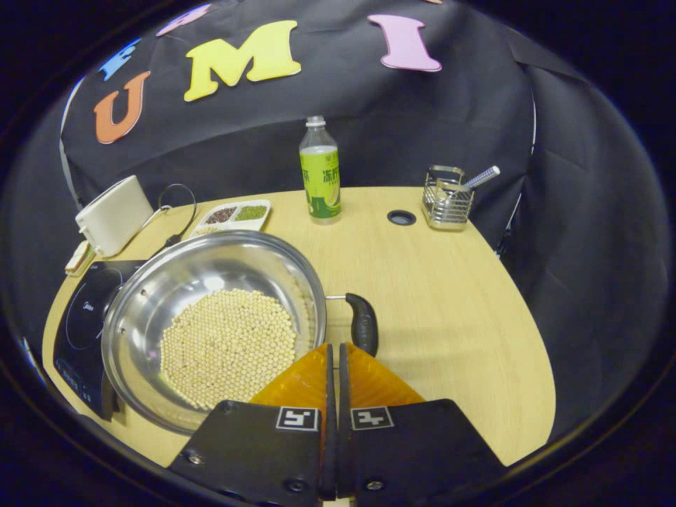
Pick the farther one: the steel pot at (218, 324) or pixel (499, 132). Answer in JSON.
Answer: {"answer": "pixel (499, 132)"}
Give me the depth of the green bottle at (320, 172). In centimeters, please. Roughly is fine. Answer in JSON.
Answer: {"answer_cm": 34}
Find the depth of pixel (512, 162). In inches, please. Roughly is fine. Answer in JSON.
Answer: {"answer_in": 21}
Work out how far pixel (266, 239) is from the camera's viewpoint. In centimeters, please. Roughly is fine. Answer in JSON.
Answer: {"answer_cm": 25}
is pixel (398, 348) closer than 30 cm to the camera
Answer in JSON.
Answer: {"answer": true}
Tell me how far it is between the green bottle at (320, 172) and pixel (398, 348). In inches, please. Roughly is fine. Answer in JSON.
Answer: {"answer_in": 12}
